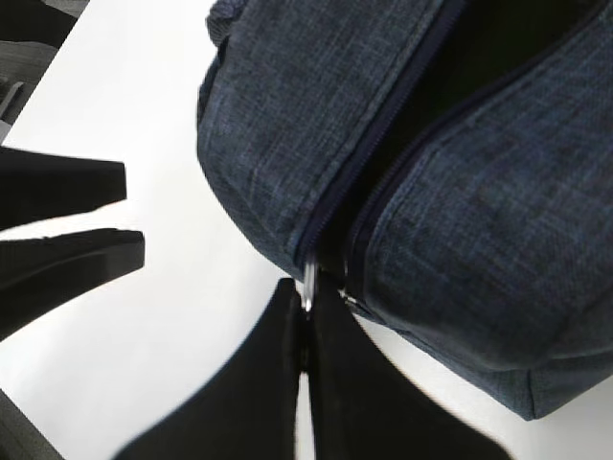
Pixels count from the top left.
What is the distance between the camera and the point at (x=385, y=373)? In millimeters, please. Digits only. 77
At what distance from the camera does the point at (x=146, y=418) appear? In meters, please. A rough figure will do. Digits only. 0.35
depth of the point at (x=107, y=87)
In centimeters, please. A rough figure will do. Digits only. 54
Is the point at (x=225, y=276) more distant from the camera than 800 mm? No
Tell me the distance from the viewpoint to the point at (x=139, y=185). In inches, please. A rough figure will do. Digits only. 18
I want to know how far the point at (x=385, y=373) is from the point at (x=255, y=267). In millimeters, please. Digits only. 285
